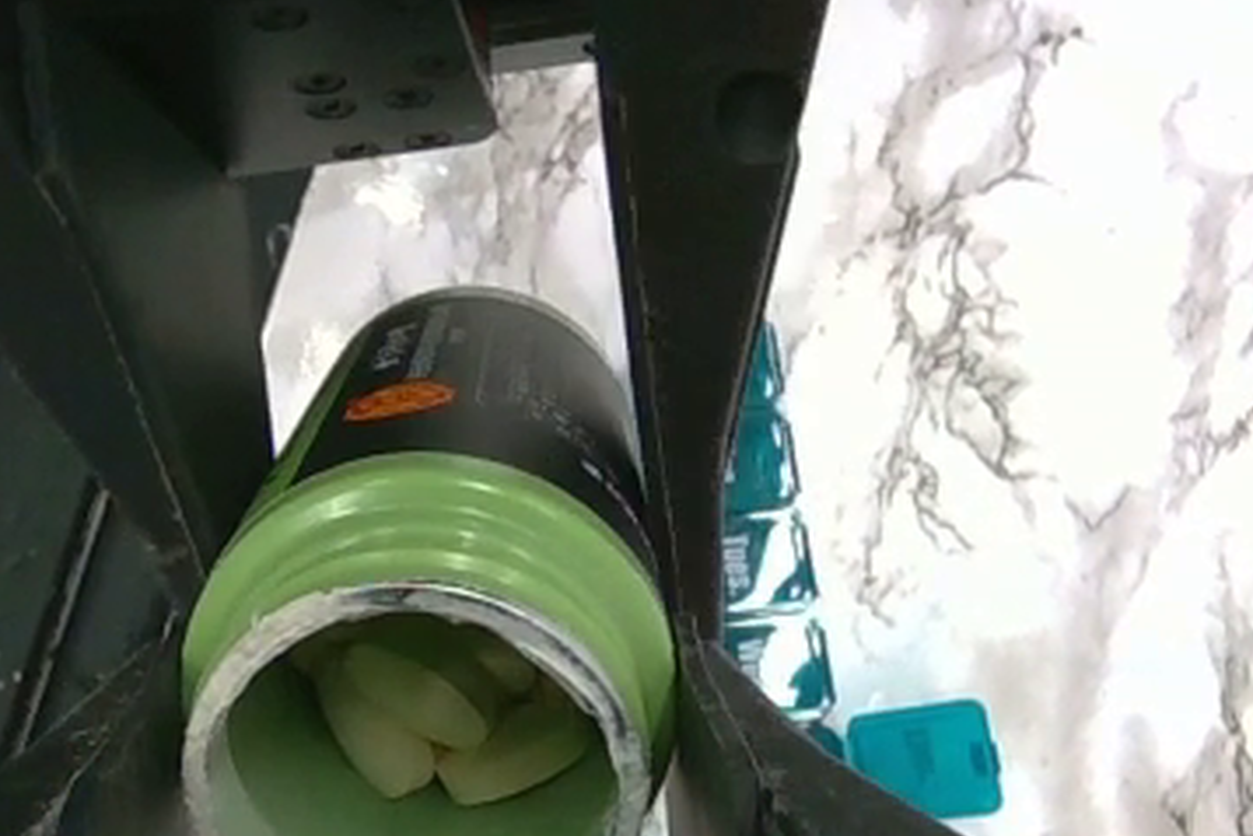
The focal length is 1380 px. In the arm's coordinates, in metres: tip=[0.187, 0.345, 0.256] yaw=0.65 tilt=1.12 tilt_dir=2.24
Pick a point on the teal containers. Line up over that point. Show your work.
Teal containers: pixel (775, 526)
Where the gripper would land: (440, 678)
Gap right in the picture ≈ 0.075 m
Gap up in the picture ≈ 0.067 m
Picture right, in the arm's axes = (cos(yaw), sin(yaw)) = (cos(0.65), sin(0.65)) = (0.796, 0.605)
Picture up, in the arm's axes = (-sin(yaw), cos(yaw)) = (-0.605, 0.796)
Move = gap right * picture right + gap up * picture up = 0.075 * (0.796, 0.605) + 0.067 * (-0.605, 0.796) = (0.019, 0.099) m
Goal = tip + move = (0.187, 0.345) + (0.019, 0.099) = (0.206, 0.444) m
Distance to move = sqrt(0.019^2 + 0.099^2) = 0.101 m
Already lined up (within 0.02 m)? 0.101 >= 0.02, so no
